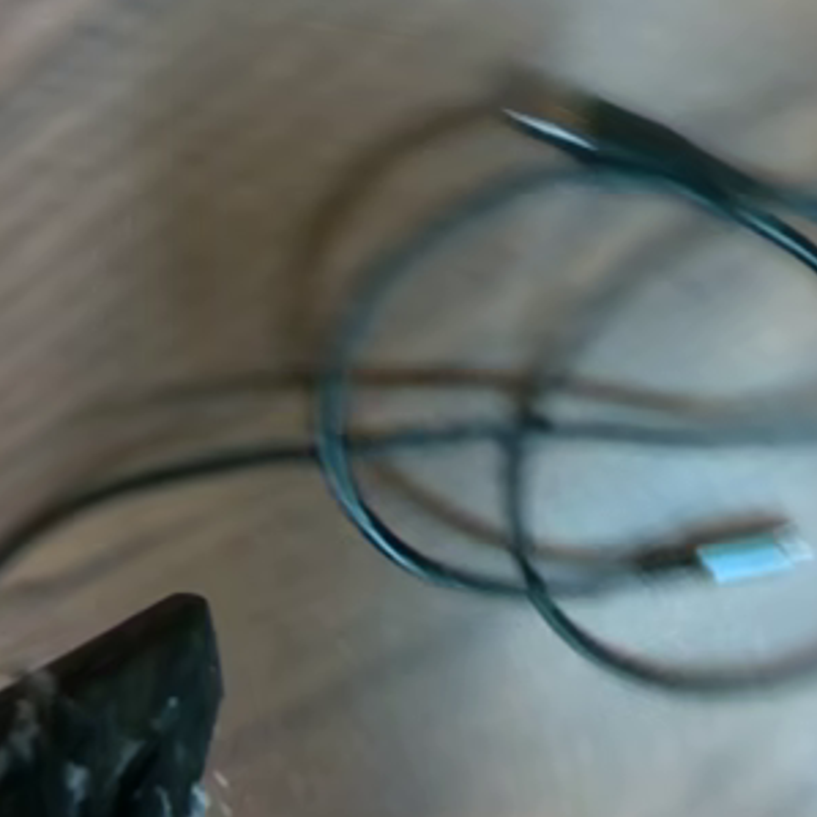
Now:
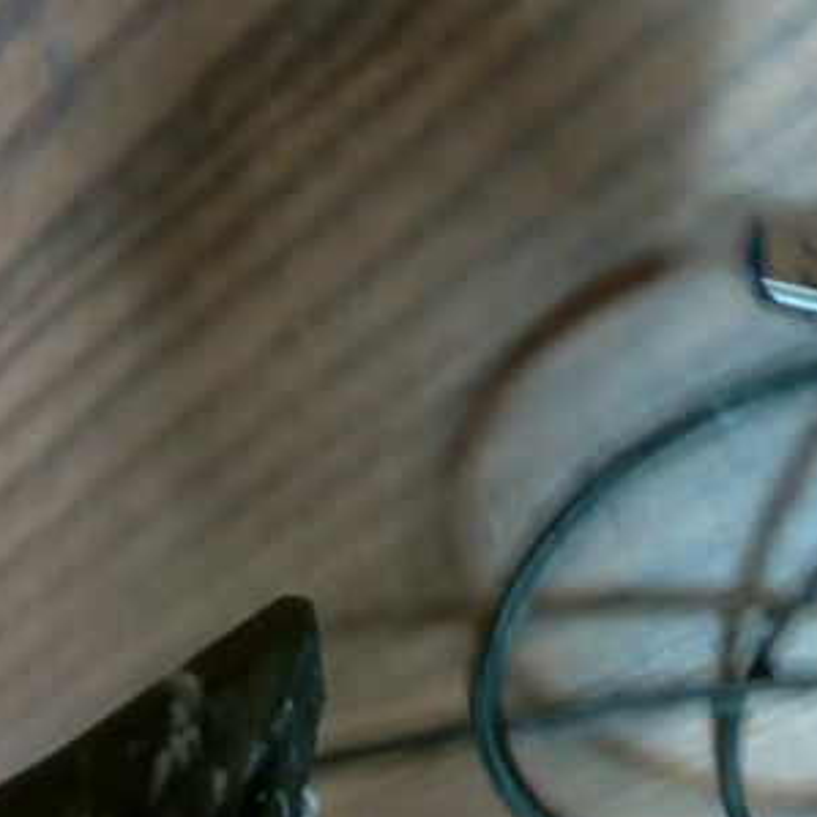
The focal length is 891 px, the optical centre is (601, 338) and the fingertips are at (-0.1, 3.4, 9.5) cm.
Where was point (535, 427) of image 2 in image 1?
[373, 232]
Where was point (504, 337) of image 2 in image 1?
[350, 163]
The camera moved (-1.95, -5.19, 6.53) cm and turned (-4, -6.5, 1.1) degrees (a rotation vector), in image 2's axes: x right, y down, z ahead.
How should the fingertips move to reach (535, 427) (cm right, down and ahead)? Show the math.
Match in image 1: (373, 232)
Lens distortion: small
Corrected for the turn = (373, 232) rotated by (4, 6.5, -1.1) degrees = (474, 175)
Disparity in y = 175 − 427 = -252 px
Pixels from centre = 175 − 338 = -163 px
Depth = (focal length × move down − pixels from centre × move ahead) / disparity = (891 × (-5.19) − (-163) × 6.53) / (-252) = (-4624.29 − (-1064.39)) / (-252) = -3559.9 / (-252) = 14.1 cm
Right of the camera = (x − centre x) × depth / focal length = (535 − 601) × 14.1 / 891 = -1.0 cm
Down from the camera = (y − centre y) × depth / focal length = (427 − 338) × 14.1 / 891 = 1.4 cm
Offset = (right, down, depth) − fingertips = (-1.0, 1.4, 14.1) − (-0.1, 3.4, 9.5) = (-0.9, -2.0, 4.6) cm
Between the fingers? no
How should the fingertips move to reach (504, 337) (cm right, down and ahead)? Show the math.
Match in image 1: (350, 163)
Lens distortion: small
Corrected for the turn = (350, 163) rotated by (4, 6.5, -1.1) degrees = (449, 107)
Disparity in y = 107 − 337 = -230 px
Pixels from centre = 107 − 338 = -231 px
Depth = (focal length × move down − pixels from centre × move ahead) / disparity = (891 × (-5.19) − (-231) × 6.53) / (-230) = (-4624.29 − (-1508.43)) / (-230) = -3115.86 / (-230) = 13.5 cm
Right of the camera = (x − centre x) × depth / focal length = (504 − 601) × 13.5 / 891 = -1.5 cm
Down from the camera = (y − centre y) × depth / focal length = (337 − 338) × 13.5 / 891 = 0.0 cm
Offset = (right, down, depth) − fingertips = (-1.5, 0.0, 13.5) − (-0.1, 3.4, 9.5) = (-1.4, -3.4, 4.0) cm
Between the fingers? no
